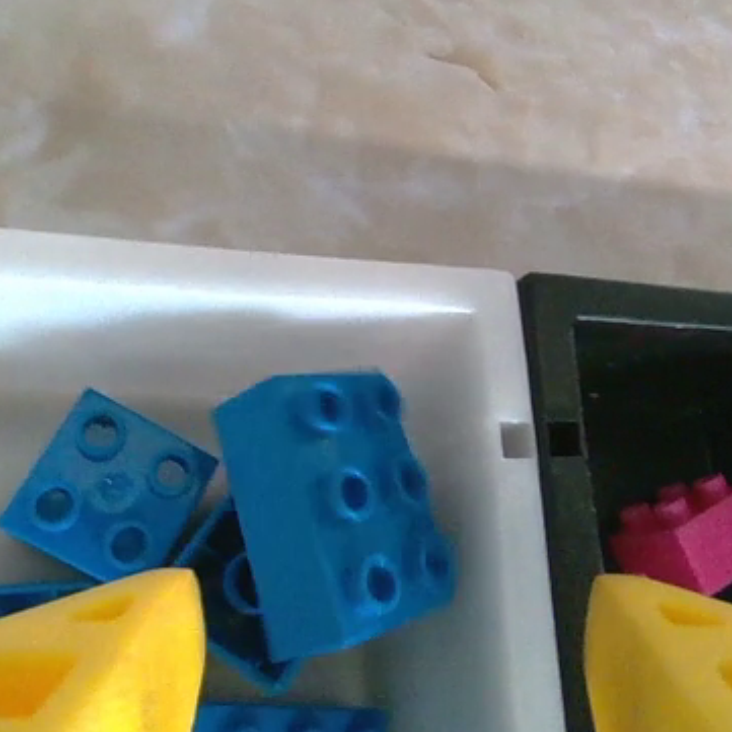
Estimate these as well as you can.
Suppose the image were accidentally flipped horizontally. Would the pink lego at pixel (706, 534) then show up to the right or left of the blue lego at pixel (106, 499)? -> left
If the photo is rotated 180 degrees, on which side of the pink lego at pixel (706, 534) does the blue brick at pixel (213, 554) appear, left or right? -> right
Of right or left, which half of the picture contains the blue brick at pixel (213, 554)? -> left
